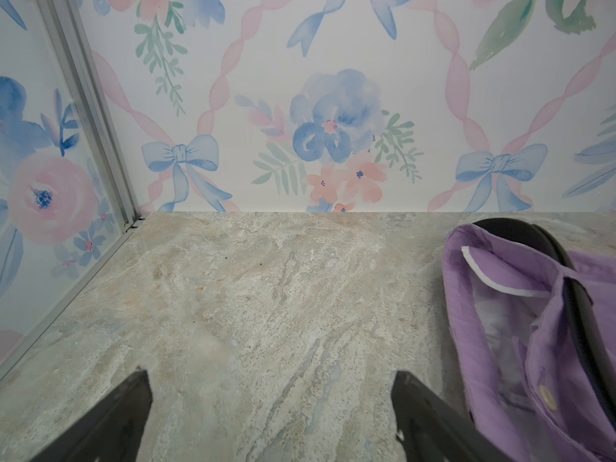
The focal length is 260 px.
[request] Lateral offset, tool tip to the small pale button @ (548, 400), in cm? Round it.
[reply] Right: 19 cm.
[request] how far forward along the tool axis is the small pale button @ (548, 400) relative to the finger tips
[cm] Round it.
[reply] About 5 cm.
